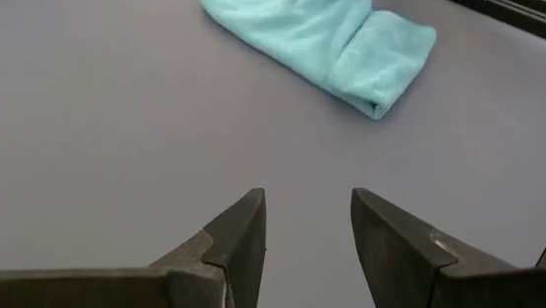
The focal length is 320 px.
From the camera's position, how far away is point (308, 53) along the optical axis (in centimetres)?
37.3

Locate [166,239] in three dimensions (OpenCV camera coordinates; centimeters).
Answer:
(-8.2, 6.5, 24.9)

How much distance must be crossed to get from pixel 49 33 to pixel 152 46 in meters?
0.136

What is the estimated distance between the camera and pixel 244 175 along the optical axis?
287 millimetres

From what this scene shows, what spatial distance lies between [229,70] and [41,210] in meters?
0.228

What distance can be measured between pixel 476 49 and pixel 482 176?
0.728 ft

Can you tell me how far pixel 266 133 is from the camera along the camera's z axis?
31.8 centimetres

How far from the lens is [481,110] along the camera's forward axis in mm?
352

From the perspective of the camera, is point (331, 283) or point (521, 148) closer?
point (331, 283)

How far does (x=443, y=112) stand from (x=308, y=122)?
0.153 metres

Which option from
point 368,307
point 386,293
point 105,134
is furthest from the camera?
point 105,134

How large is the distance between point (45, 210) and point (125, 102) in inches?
5.07

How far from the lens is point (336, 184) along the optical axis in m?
0.285

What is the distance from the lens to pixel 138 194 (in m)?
0.272

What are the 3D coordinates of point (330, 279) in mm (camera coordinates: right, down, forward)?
(42, 92, 235)

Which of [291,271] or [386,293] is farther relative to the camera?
[291,271]

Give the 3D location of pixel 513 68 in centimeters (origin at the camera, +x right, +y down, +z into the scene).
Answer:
(31.1, -11.0, 40.1)

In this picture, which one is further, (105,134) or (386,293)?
(105,134)

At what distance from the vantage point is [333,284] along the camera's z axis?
23.3 cm

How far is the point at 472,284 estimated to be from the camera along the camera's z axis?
49 mm

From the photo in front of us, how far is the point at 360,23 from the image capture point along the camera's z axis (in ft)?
1.290

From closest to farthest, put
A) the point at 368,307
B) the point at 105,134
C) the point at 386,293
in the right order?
the point at 386,293, the point at 368,307, the point at 105,134

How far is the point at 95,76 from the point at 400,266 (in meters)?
0.384
